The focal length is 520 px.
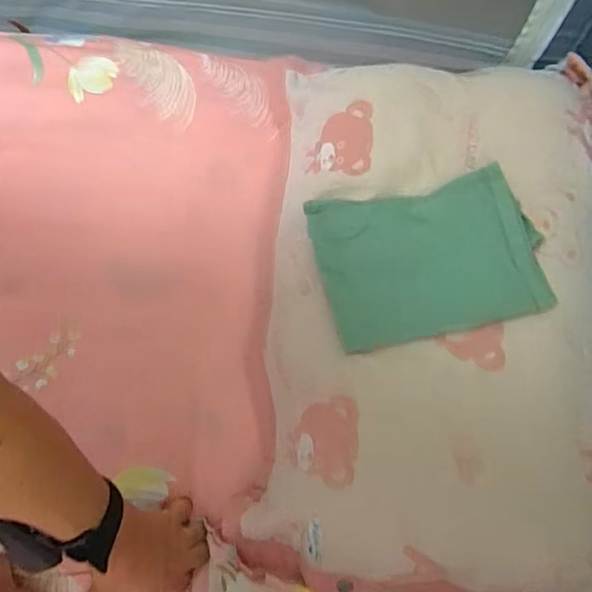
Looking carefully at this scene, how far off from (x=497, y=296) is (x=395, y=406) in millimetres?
138

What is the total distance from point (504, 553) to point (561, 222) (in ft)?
0.998

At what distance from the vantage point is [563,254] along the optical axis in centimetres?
50.0

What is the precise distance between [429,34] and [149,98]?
333 mm

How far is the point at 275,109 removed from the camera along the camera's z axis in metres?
0.610

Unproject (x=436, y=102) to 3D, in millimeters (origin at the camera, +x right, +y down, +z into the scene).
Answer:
(140, -193, 532)

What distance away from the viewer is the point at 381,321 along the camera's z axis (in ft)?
1.612

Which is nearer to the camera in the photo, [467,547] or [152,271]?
[467,547]

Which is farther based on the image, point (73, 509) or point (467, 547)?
point (467, 547)

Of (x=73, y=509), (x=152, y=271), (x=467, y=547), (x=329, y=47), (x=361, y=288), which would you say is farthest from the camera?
(x=329, y=47)

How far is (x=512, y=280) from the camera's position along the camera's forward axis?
1.574ft

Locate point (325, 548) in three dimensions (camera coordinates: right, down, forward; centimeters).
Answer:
(2.6, 21.7, 43.8)

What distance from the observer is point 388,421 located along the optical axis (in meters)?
0.461

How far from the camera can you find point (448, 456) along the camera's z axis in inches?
17.56

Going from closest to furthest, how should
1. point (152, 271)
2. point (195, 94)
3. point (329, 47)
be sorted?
point (152, 271) → point (195, 94) → point (329, 47)

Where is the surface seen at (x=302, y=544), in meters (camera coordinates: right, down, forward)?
(0.005, 0.221, 0.451)

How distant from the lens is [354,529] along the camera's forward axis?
0.432 metres

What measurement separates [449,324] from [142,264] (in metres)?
0.323

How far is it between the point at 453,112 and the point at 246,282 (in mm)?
270

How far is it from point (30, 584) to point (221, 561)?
19.7 centimetres

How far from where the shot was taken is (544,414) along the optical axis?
0.455 m

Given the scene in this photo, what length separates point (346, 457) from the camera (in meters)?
0.435

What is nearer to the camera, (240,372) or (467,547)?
(467,547)
